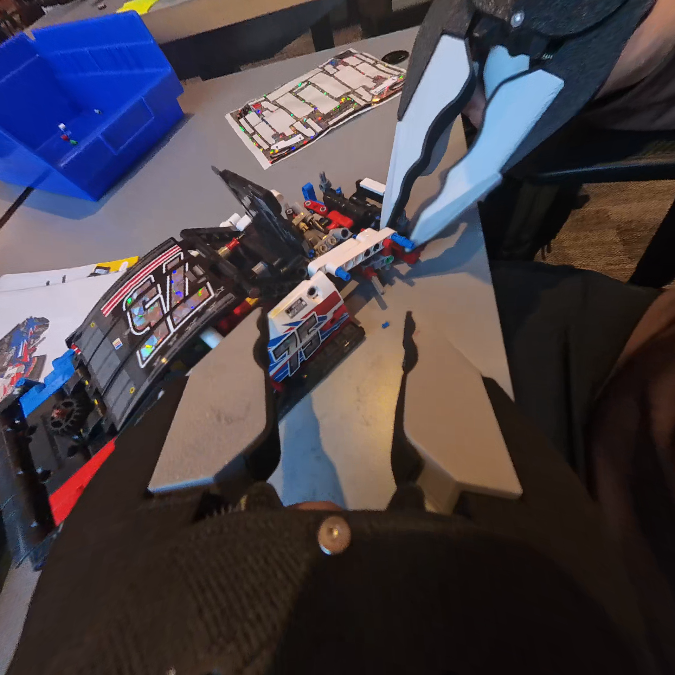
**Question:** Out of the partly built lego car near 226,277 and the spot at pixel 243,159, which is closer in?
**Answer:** The partly built lego car near 226,277

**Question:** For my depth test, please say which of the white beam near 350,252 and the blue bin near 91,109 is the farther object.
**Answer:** The blue bin

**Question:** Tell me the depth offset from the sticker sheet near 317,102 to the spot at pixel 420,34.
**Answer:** -19.0 cm

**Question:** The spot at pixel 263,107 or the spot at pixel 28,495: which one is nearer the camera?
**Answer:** The spot at pixel 28,495

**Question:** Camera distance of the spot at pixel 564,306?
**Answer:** 25.4 cm

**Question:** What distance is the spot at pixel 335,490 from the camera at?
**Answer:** 15.5 cm

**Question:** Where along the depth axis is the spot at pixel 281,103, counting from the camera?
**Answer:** 36.6 cm

